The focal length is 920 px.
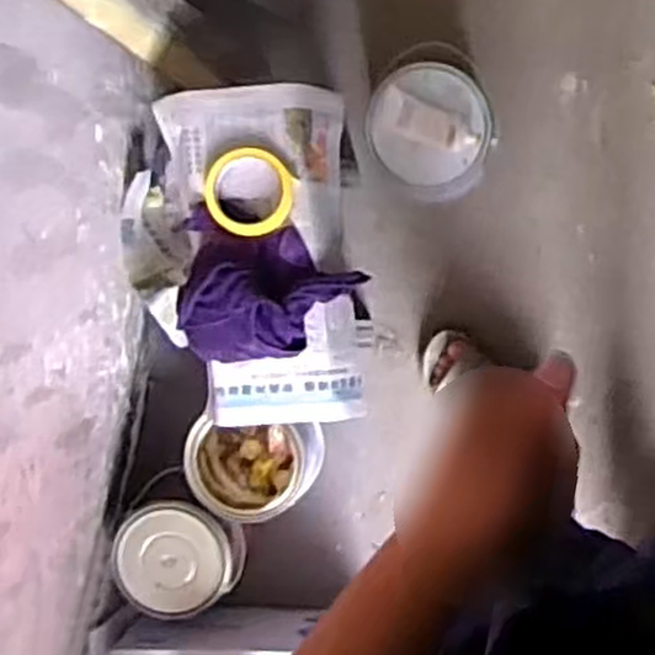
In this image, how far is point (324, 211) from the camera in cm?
109.2

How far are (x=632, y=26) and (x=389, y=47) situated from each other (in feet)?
1.09

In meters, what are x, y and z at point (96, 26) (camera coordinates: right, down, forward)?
(-0.255, -0.335, 1.061)

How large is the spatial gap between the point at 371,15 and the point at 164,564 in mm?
788

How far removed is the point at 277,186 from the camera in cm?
105.8

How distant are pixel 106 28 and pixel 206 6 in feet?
0.45

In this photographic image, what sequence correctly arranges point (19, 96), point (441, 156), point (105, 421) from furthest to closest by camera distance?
point (105, 421) → point (441, 156) → point (19, 96)

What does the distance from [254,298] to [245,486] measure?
374mm

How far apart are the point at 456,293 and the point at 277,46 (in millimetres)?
410

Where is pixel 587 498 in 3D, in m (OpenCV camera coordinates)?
(0.371, 0.244, 1.287)

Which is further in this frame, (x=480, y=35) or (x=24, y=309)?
(x=480, y=35)

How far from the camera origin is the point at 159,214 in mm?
1313

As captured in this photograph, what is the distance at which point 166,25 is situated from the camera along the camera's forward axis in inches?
44.19

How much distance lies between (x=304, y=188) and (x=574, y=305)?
442mm

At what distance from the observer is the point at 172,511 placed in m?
1.22

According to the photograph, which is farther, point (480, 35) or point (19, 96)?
point (480, 35)

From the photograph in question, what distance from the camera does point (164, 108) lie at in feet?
3.57

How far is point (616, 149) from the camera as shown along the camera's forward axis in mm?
1271

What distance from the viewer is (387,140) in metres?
1.10

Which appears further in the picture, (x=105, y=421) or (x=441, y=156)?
(x=105, y=421)

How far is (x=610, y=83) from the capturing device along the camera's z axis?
1.25 metres

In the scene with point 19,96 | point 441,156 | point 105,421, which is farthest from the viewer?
point 105,421

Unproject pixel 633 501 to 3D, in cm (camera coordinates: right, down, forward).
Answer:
(42.8, 24.4, 125.8)
